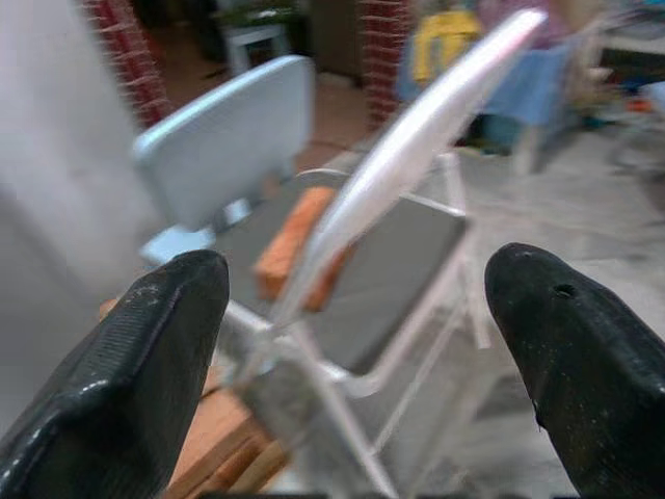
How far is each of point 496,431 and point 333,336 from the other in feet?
1.574

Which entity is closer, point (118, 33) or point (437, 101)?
point (437, 101)

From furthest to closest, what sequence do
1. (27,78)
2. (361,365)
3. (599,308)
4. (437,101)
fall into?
(27,78) → (361,365) → (437,101) → (599,308)

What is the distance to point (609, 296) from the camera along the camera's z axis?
75mm

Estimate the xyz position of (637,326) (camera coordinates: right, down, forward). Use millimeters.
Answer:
(47, 12, 66)

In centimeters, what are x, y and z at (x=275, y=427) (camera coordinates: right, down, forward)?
(-12.5, 37.8, 90.1)

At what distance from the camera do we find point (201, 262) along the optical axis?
0.082 meters

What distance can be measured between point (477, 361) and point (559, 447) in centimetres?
93.4

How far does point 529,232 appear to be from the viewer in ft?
4.000

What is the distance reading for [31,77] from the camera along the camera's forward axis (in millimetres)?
757

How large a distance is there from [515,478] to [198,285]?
889 mm

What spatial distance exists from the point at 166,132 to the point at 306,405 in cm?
63.2

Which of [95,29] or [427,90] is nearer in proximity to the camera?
[427,90]

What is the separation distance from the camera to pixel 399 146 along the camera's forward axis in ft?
0.950

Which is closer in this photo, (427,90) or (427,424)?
(427,90)

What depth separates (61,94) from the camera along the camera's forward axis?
2.590 feet

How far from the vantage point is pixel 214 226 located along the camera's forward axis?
0.738 m

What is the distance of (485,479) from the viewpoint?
0.781m

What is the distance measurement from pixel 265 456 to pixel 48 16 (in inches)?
35.12

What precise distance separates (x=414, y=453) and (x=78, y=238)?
81.1 cm

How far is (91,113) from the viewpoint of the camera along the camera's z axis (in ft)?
2.718

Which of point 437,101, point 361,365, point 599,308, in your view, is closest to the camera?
point 599,308

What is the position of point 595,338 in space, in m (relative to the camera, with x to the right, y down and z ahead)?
(0.040, 0.013, 0.064)
